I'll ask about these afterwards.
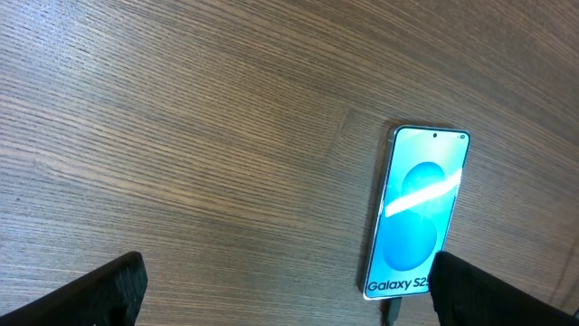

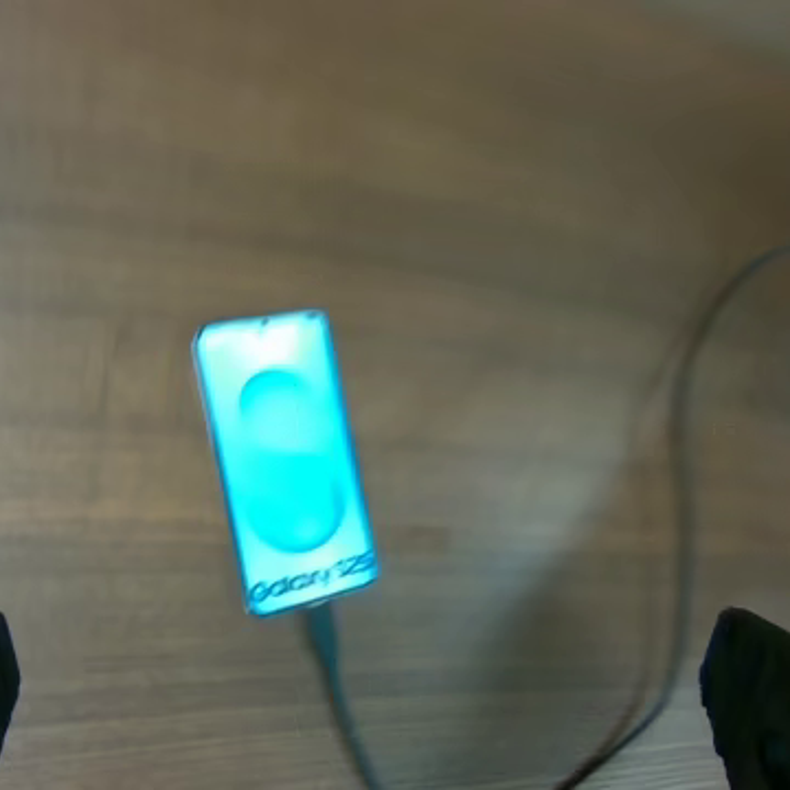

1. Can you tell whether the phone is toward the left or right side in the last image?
left
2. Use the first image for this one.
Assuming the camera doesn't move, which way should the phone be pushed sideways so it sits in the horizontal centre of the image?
left
